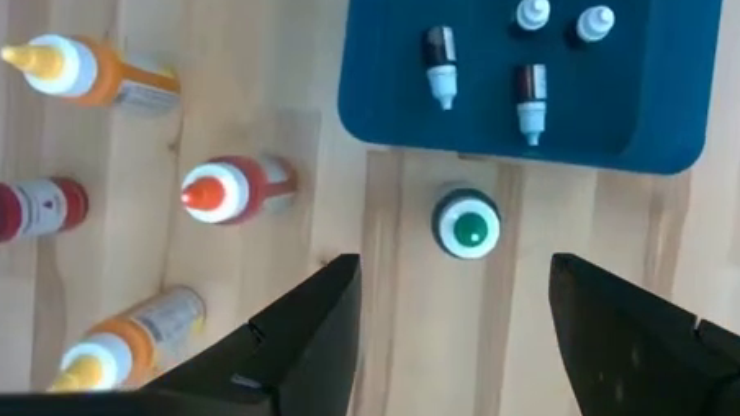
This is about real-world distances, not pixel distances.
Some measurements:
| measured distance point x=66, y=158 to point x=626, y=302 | 36.6 cm. |
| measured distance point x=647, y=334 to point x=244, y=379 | 5.2 cm. |
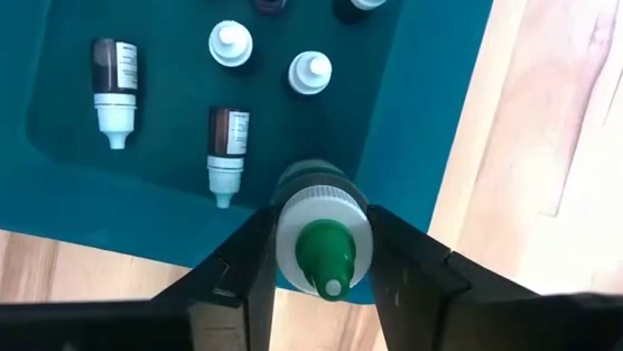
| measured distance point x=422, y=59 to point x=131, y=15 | 14.0 cm. |
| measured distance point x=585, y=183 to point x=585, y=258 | 4.7 cm. |
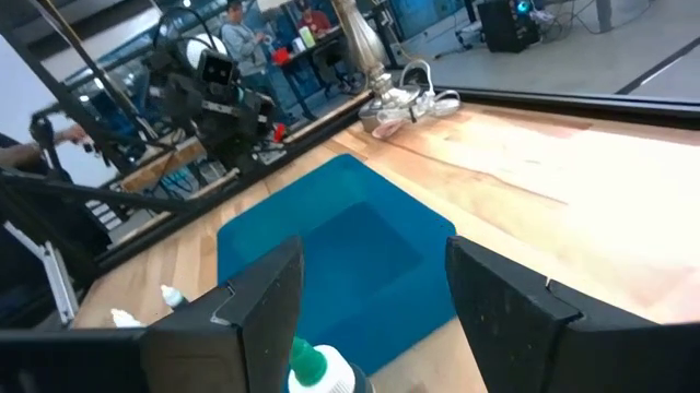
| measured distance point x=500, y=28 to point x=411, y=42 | 158.0 cm. |
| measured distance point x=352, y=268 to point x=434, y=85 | 44.6 cm. |
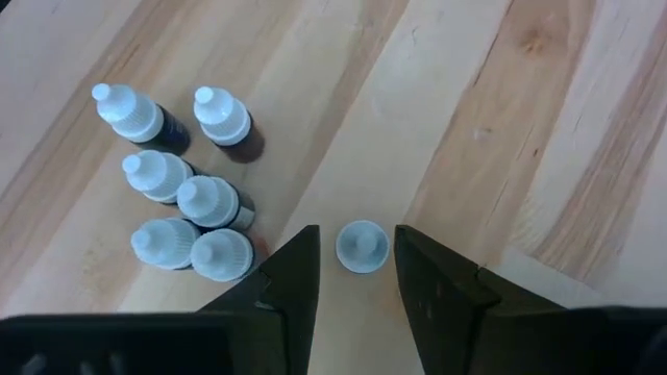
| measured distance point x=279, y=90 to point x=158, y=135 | 5.8 cm. |
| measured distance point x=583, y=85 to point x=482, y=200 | 7.6 cm. |
